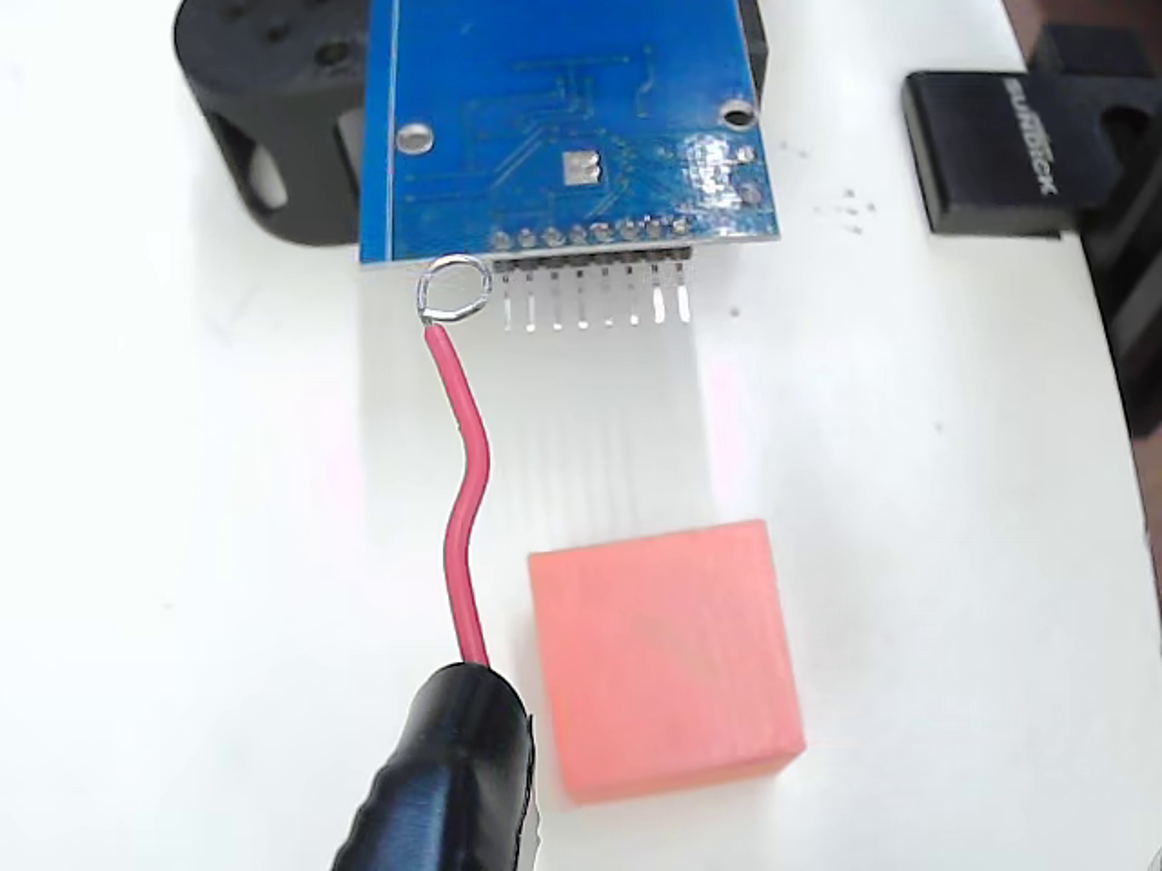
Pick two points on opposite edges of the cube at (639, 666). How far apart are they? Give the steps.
Actual size ≈ 5.1 cm
Opposite edges: (546, 683), (787, 640)
Size in pixels = √((787 − 546)² + (683 − 640)²) = 245 px
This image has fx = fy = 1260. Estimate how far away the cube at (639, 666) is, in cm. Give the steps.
Depth = focal length × actual size / size in pixels = 1260 × 5.1 / 245 = 26.2 cm
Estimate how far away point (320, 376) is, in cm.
33.3
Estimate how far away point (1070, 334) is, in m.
0.336
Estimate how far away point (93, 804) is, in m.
0.288
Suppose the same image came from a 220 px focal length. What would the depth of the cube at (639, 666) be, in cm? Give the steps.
Depth = focal length × actual size / size in pixels = 220 × 5.1 / 245 = 4.6 cm
